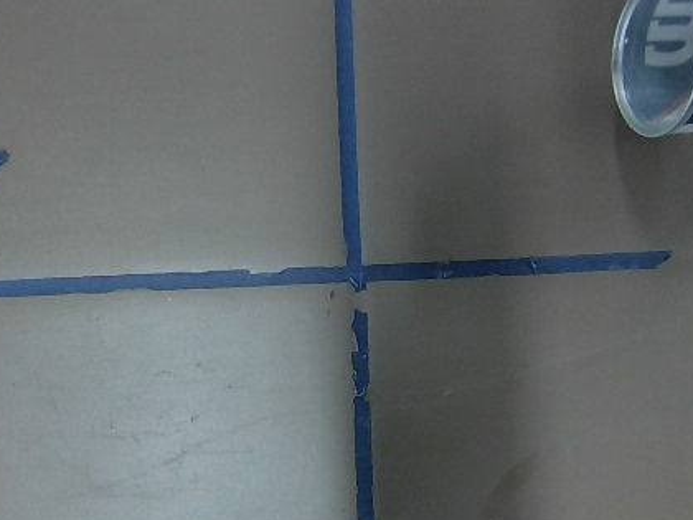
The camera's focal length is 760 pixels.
viewer distance to the point at (170, 141): 44.7cm.
viewer distance to the point at (495, 439): 46.0cm.
viewer distance to the point at (2, 479): 45.6cm.
